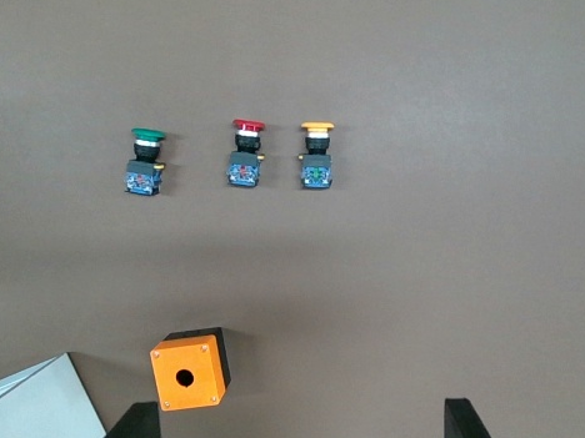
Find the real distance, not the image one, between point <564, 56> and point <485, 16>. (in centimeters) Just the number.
10.6

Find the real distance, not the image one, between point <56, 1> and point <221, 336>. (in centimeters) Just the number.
45.9

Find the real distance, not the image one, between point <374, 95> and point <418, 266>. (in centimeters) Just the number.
21.9

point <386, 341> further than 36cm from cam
yep

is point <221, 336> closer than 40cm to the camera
nope

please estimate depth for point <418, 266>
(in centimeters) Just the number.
60.1

